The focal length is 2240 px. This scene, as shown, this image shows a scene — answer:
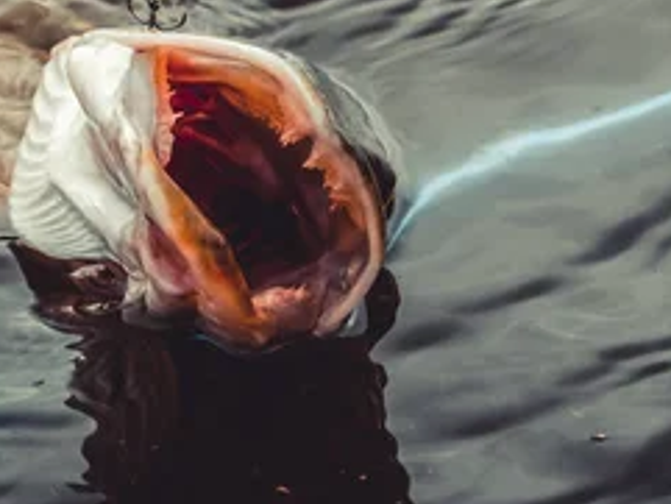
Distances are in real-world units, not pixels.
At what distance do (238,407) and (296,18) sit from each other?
1.27 m

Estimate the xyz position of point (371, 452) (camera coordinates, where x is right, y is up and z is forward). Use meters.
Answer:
(0.05, -0.30, 3.36)

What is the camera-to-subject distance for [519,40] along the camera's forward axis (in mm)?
4392

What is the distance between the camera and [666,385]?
3432mm

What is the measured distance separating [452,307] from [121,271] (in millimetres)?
544

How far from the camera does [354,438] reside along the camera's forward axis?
11.1 ft

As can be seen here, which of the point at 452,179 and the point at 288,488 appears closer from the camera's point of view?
the point at 288,488

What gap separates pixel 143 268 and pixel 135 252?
42 millimetres

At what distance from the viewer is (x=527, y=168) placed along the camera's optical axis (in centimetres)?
397

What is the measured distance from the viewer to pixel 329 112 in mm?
3292

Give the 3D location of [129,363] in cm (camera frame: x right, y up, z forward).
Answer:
(-33, -18, 356)

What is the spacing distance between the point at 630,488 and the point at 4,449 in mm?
935

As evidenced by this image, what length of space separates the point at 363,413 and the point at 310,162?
0.43 metres

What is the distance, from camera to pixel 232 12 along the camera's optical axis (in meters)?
4.54

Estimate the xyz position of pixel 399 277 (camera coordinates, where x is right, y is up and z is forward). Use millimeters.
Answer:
(106, -41, 3715)

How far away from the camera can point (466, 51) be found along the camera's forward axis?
435 centimetres

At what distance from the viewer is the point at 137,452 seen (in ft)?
11.1

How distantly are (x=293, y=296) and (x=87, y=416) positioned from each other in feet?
1.26

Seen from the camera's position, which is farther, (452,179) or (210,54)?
(452,179)

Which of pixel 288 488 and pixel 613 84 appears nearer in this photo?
pixel 288 488

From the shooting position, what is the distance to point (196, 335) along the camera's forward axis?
3.57 meters
